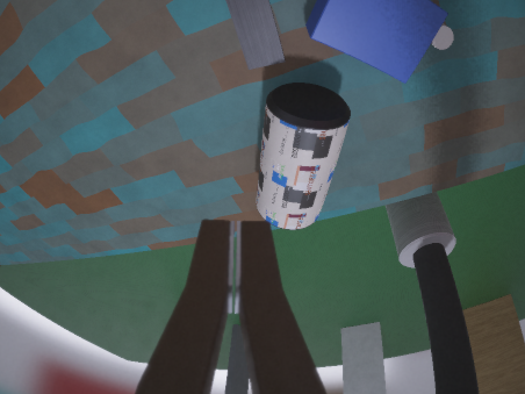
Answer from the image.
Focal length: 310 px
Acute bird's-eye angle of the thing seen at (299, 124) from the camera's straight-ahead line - 3 degrees
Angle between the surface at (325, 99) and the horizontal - 90 degrees
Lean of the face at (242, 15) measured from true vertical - 90 degrees
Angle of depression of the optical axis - 43 degrees
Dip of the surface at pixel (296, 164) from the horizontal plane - 11 degrees
